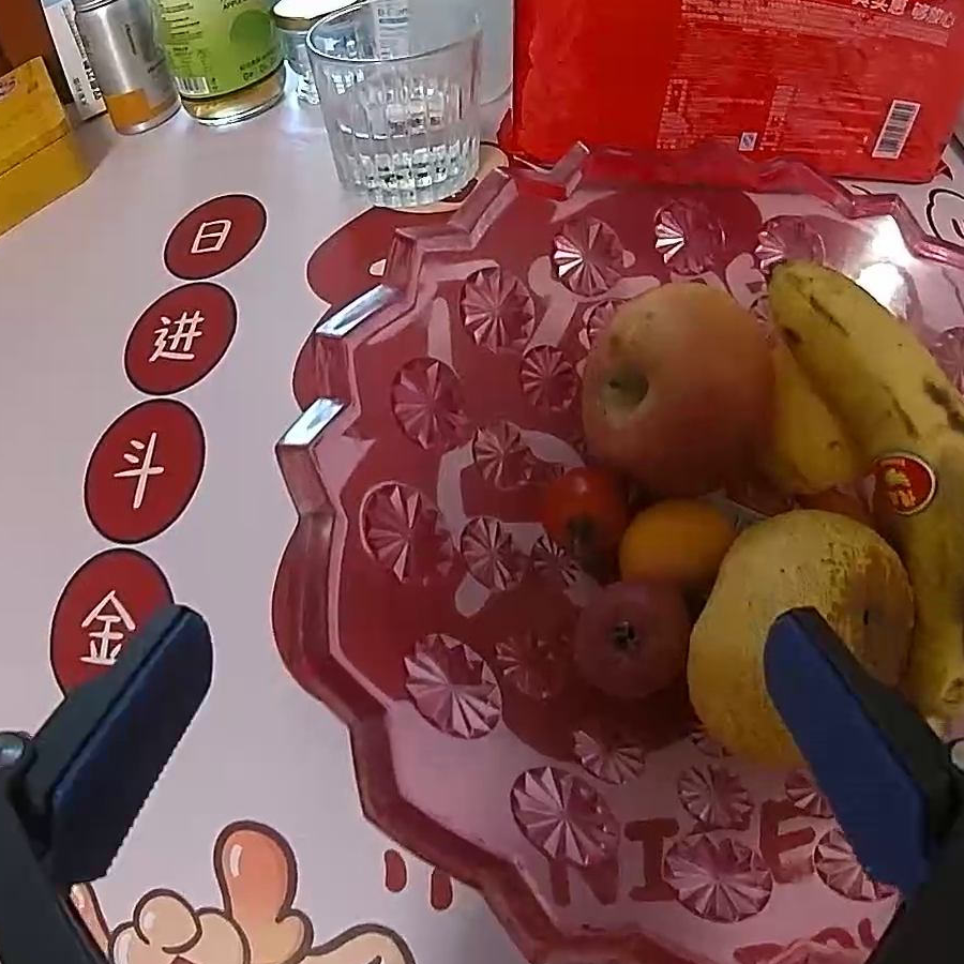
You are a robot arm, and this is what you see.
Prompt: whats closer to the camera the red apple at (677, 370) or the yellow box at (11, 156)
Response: The red apple

